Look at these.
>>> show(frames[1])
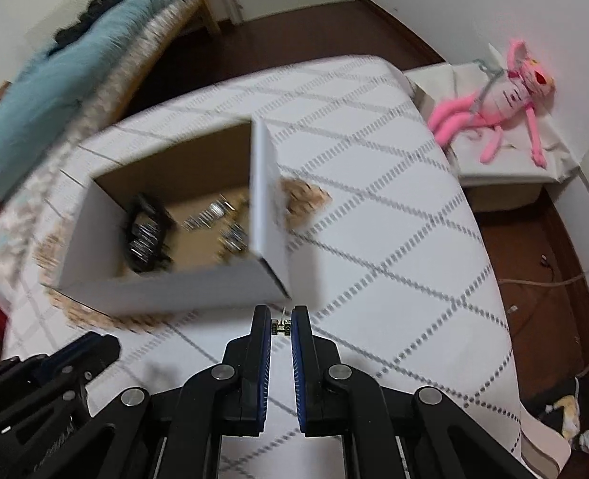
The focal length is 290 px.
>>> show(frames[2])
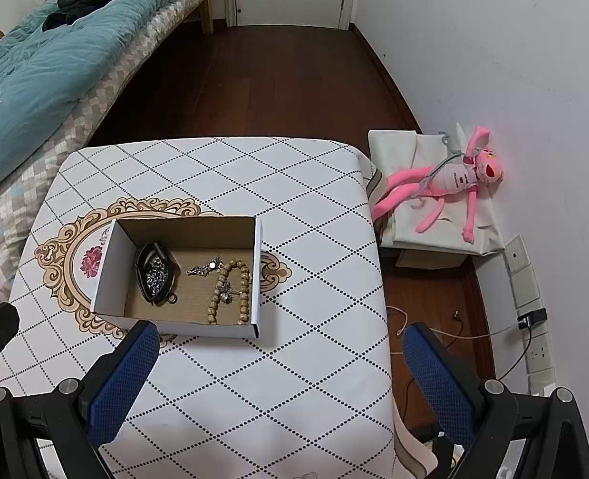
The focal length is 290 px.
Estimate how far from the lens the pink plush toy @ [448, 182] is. 28.4 inches
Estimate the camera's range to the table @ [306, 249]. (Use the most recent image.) 15.0 inches
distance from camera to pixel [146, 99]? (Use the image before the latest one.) 53.9 inches
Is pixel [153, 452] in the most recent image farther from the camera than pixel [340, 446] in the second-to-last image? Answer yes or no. Yes
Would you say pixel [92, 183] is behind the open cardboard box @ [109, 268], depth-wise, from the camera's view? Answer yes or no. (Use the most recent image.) Yes
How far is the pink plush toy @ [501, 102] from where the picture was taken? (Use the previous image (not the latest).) 19.7 inches
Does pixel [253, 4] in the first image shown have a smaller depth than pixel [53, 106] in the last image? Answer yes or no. No
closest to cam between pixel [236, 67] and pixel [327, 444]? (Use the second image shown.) Pixel [327, 444]
